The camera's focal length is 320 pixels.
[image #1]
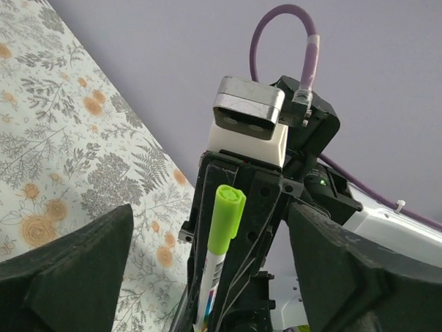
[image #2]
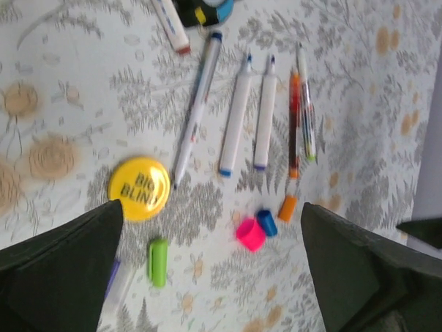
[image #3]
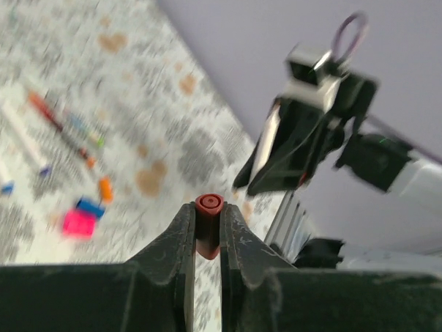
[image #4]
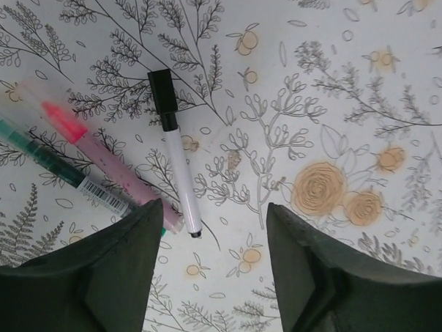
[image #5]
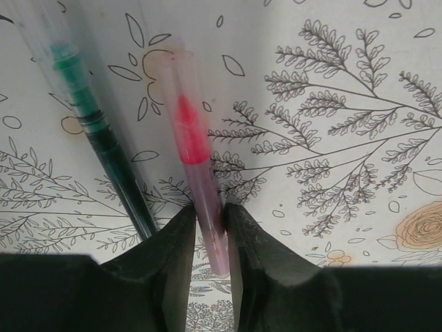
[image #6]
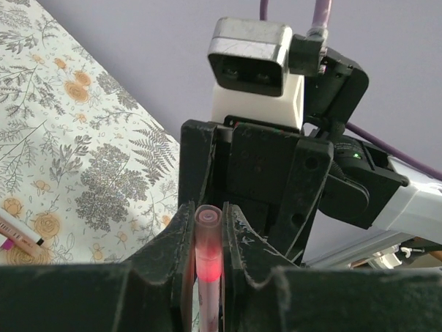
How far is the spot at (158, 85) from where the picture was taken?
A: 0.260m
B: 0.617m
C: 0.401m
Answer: B
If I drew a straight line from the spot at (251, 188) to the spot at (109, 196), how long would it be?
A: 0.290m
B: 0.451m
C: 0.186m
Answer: A
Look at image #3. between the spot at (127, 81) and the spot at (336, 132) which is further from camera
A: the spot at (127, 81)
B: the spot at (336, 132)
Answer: A
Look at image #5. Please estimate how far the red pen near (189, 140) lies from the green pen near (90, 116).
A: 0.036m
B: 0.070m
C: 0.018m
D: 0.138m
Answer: A
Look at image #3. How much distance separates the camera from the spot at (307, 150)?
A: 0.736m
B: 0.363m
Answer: B
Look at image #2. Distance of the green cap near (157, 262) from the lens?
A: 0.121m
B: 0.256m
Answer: B
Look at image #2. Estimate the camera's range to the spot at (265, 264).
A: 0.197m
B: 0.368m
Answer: B
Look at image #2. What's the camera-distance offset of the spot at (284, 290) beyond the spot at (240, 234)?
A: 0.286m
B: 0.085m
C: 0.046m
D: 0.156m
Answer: B
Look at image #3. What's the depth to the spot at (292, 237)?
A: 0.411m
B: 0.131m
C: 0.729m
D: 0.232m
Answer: C
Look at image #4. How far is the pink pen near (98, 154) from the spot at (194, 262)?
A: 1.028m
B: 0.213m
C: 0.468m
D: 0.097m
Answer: D
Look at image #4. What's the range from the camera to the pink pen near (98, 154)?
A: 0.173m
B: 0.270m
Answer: A
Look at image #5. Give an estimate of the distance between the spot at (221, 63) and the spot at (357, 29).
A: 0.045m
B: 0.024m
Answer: A
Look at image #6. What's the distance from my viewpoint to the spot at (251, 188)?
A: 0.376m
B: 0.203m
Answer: B
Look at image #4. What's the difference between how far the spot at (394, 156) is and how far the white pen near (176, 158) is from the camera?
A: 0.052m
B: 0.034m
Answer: B
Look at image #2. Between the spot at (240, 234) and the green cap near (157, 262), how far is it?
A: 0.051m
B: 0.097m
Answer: B
